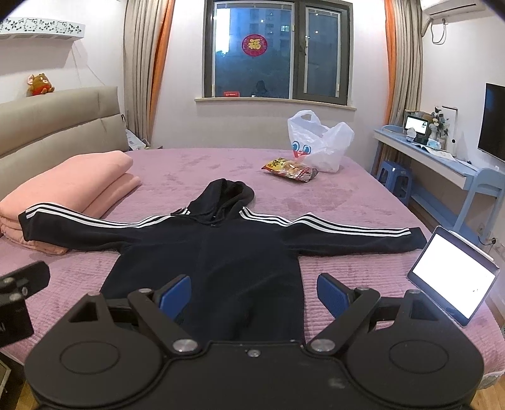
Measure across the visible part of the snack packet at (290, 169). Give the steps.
Physical size ≈ 24.3 cm
Endpoints: (270, 162), (313, 177)
Size in pixels = √((313 − 270)² + (177 − 162)²) = 46 px
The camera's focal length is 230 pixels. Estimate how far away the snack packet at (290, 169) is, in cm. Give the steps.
Distance = focal length × physical size ÷ size in pixels = 230 × 24.3 ÷ 46 = 121.5 cm
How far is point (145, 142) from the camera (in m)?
2.256
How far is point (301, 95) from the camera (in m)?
2.165
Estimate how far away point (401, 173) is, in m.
1.926
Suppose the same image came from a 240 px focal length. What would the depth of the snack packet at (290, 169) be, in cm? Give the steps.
Distance = focal length × physical size ÷ size in pixels = 240 × 24.3 ÷ 46 = 126.8 cm
